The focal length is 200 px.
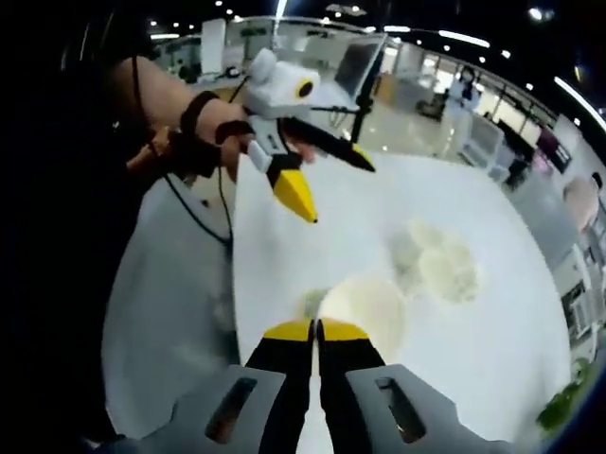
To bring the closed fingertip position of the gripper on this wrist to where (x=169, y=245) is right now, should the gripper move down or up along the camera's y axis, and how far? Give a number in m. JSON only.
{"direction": "up", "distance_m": 0.036}

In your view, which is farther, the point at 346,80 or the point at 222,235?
the point at 346,80

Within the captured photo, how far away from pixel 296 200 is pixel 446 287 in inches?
9.75

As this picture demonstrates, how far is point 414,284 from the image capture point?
0.276m

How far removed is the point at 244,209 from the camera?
0.390 meters

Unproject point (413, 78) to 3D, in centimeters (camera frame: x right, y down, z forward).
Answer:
(262.0, -398.8, 363.8)

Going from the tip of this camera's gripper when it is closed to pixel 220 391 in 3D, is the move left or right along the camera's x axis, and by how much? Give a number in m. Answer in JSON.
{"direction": "left", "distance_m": 0.042}

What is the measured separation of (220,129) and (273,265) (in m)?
0.220

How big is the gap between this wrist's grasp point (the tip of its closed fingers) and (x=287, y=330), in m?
0.043

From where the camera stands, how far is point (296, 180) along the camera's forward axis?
164 millimetres

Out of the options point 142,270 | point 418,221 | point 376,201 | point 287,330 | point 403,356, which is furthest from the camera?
point 376,201

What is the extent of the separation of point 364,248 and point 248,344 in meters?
0.257

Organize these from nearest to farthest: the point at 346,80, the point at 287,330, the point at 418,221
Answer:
the point at 287,330
the point at 418,221
the point at 346,80

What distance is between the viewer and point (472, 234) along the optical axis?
0.437 metres

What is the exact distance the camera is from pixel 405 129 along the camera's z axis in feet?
10.194

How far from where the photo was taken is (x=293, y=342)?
0.081 metres

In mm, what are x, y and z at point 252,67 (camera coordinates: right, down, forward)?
(-64, -170, 152)

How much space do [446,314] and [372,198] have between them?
30.7cm

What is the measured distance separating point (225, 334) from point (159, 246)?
0.526ft

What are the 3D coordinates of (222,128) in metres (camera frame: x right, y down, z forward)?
(-0.101, -0.114, 0.187)

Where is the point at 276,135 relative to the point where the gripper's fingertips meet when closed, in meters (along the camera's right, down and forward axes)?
(-0.048, -0.151, 0.058)

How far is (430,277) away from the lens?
0.248 metres

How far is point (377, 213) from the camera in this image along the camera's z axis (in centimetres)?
42.9

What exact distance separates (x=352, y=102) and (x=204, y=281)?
547 mm

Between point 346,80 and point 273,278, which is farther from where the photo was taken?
point 346,80

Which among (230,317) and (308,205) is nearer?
(308,205)

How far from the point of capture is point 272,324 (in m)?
0.260
